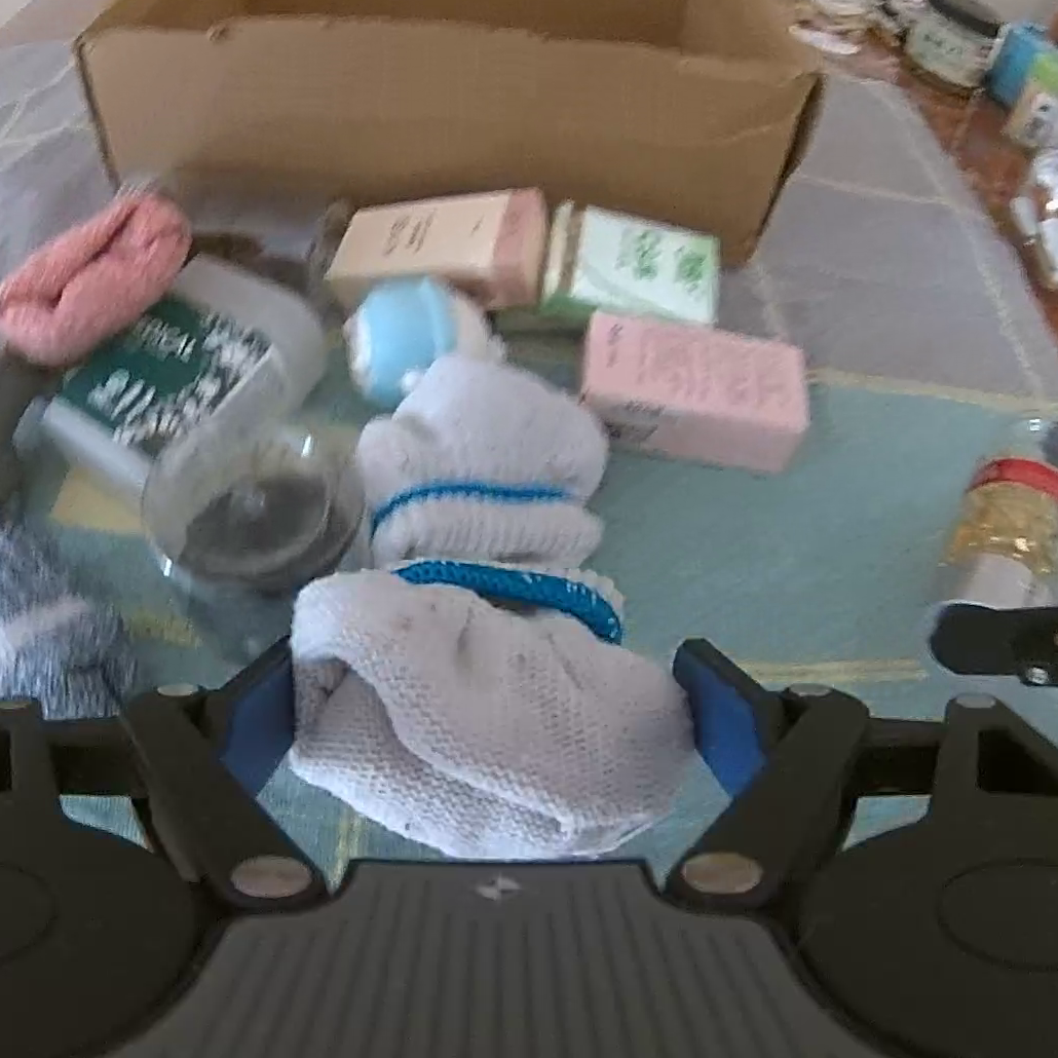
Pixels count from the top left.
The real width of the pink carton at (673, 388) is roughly 1.8 in.
